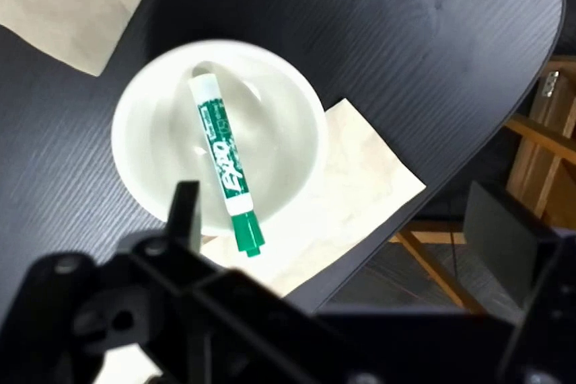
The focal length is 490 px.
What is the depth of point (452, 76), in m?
0.342
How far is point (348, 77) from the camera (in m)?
0.340
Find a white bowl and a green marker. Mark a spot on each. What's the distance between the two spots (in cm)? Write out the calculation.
White bowl: at (290, 169), depth ≈ 33.8 cm
Green marker: at (221, 148), depth ≈ 31.5 cm
Gap in the image plane ≈ 4.8 cm
Depth gap = 33.8 − 31.5 = 2.3 cm
Straight-line distance = √(gap in the image plane² + depth gap²) = √(4.8² + 2.3²) = 5.3 cm
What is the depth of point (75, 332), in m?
0.091
